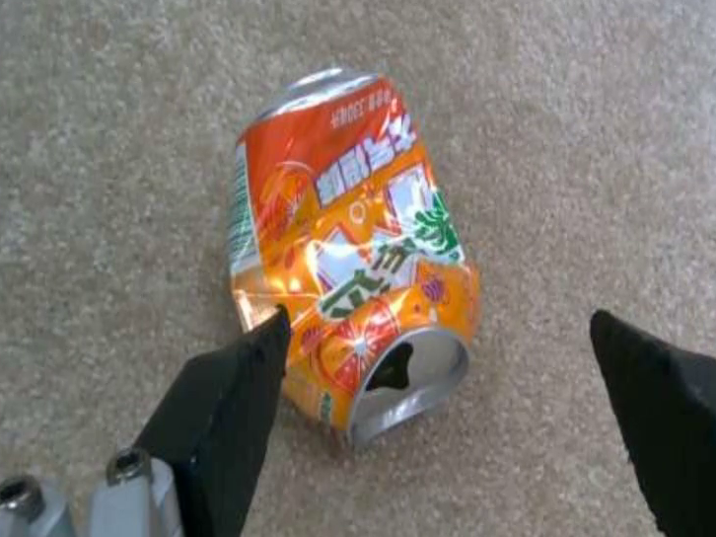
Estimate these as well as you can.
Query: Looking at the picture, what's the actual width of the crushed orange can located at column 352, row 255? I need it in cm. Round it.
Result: 9 cm
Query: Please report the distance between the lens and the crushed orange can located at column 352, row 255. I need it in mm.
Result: 177 mm
